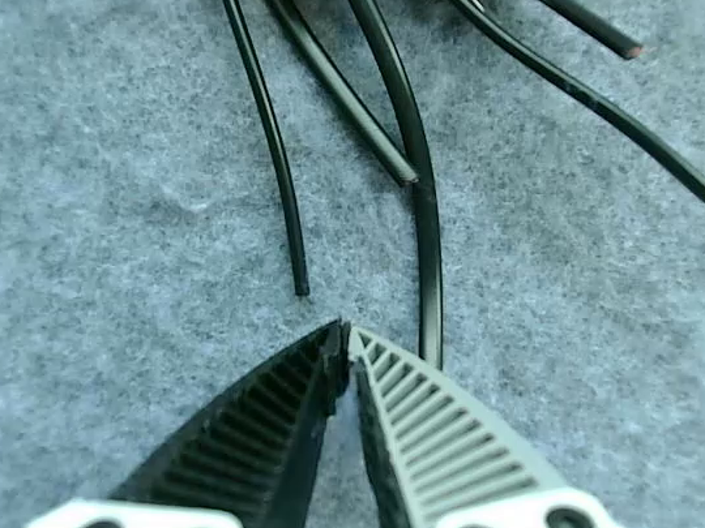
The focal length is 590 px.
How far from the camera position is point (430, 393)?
0.103 meters

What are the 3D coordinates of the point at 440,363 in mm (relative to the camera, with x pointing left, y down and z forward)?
(-19, 21, 126)

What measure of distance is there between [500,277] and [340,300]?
3.6cm

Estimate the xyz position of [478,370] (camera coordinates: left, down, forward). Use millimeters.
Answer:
(-28, 24, 129)

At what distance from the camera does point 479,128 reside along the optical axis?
131 mm

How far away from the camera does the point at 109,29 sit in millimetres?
134

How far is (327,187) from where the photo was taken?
13.2 centimetres

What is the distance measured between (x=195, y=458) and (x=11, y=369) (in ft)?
0.224

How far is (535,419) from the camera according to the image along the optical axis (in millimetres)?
129

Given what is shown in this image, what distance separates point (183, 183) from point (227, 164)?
0.035ft

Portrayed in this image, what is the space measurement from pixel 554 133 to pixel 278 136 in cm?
6.2

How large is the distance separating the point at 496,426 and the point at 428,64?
0.082m

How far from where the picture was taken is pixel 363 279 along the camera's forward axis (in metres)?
0.131

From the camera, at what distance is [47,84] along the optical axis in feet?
0.439

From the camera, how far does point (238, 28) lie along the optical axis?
0.130 m

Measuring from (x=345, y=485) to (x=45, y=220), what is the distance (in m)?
0.088

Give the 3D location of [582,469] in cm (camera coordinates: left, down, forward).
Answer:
(-5.1, 4.5, 12.8)

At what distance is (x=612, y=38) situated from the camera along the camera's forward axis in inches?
4.51
